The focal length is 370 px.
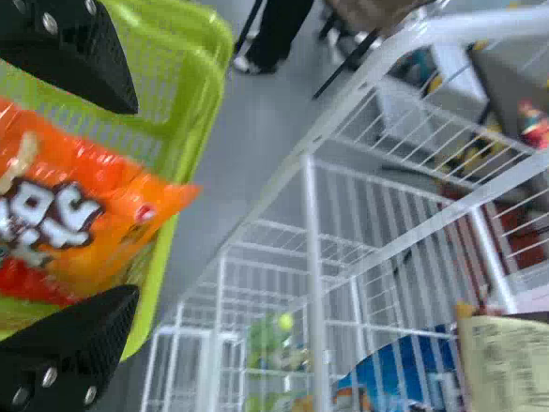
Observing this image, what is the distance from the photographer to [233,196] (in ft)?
4.98

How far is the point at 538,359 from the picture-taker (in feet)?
0.92

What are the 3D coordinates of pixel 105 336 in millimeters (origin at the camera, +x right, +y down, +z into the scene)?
(-56, 43, 124)

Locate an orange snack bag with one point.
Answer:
(75, 205)

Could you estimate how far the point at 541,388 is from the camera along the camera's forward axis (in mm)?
271

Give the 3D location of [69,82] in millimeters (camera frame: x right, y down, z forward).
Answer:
(-75, -46, 135)

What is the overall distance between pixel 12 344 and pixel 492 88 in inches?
59.09

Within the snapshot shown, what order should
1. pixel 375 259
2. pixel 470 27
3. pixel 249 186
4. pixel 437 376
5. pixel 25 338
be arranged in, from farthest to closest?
1. pixel 249 186
2. pixel 375 259
3. pixel 437 376
4. pixel 470 27
5. pixel 25 338

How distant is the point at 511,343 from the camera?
0.29 meters

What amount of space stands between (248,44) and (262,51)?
0.488ft

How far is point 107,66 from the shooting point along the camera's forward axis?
136mm

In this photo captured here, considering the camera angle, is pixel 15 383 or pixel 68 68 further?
pixel 68 68

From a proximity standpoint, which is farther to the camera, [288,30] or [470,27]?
[288,30]

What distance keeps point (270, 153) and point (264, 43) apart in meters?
0.60

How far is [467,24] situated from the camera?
26.8 cm

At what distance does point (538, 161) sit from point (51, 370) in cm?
48.4

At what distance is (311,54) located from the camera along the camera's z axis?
90.40 inches

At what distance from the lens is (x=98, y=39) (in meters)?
0.13
